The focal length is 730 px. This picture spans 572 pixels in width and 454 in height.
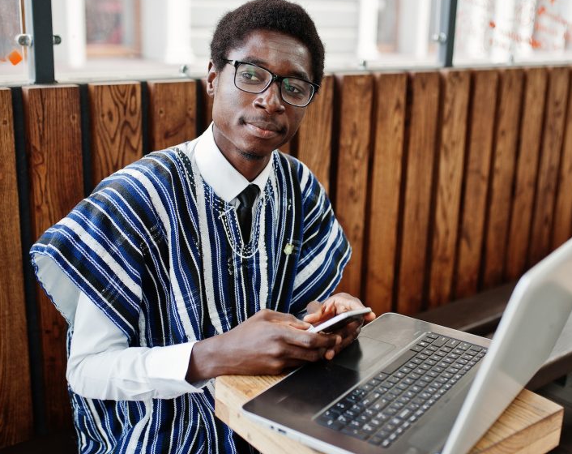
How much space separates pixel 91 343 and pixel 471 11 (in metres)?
2.65

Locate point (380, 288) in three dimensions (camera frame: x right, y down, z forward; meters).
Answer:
(0.41, 0.27, 3.19)

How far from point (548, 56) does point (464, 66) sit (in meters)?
0.83

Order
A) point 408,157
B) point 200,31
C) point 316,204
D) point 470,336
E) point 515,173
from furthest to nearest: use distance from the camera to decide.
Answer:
point 515,173 > point 408,157 > point 200,31 > point 316,204 > point 470,336

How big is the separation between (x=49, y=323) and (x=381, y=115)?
152 cm

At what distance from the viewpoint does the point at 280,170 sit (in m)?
1.85

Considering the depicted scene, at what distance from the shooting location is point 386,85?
292cm

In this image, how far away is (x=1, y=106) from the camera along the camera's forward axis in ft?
6.32

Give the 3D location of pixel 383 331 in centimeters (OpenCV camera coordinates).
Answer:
(20, 21, 150)

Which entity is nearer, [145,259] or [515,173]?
[145,259]

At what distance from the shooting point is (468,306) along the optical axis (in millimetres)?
3460

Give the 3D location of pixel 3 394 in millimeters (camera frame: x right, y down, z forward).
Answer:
(-808, 478, 2115)

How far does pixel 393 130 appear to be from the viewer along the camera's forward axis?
3008mm

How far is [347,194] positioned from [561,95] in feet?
5.07

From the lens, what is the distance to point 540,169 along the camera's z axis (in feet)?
12.5

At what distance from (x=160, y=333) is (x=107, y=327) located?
0.14 metres

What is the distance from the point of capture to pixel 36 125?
200 centimetres

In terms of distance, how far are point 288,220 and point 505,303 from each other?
1.95 meters

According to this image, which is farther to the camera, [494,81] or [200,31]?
[494,81]

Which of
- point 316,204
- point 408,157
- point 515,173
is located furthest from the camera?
point 515,173

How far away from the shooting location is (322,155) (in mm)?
2768

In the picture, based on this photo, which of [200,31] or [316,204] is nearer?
[316,204]

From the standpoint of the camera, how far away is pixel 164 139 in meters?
2.28
